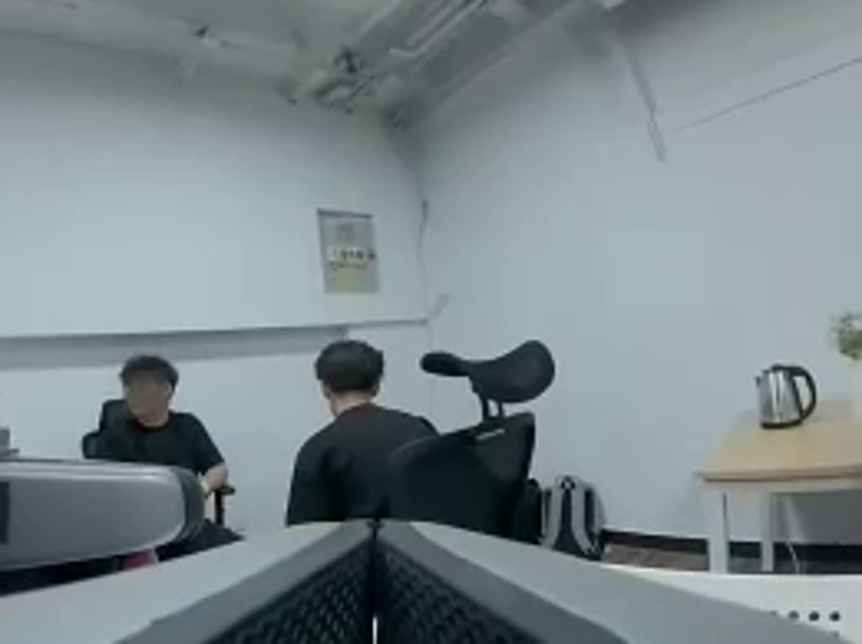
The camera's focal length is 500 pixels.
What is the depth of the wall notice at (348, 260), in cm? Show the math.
Physical size ≈ 57.9 cm
Opposite edges: (348, 213), (348, 295)
Size in pixels = 295 − 213 = 82 px
Depth = focal length × physical size / size in pixels = 500 × 57.9 / 82 = 353.0 cm
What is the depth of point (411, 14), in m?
2.929
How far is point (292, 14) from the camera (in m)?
2.883
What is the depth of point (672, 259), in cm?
239.3
